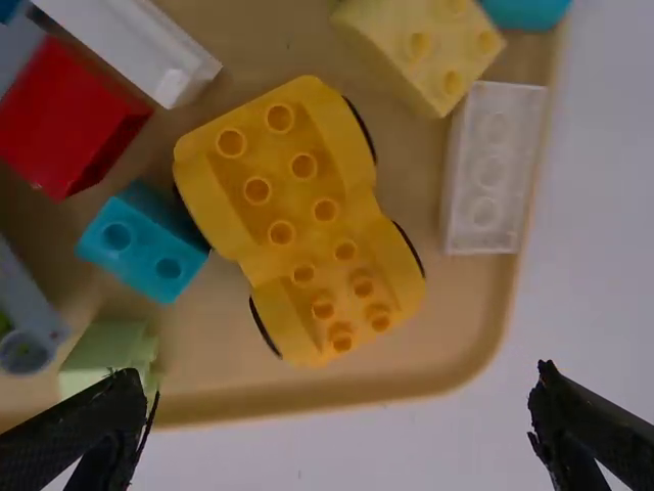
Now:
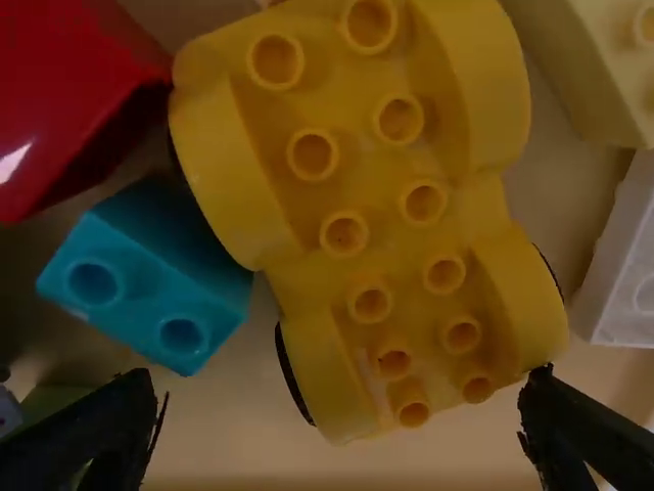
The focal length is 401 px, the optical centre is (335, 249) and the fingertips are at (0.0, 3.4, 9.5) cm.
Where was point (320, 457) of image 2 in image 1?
[288, 373]
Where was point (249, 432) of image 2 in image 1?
[235, 357]
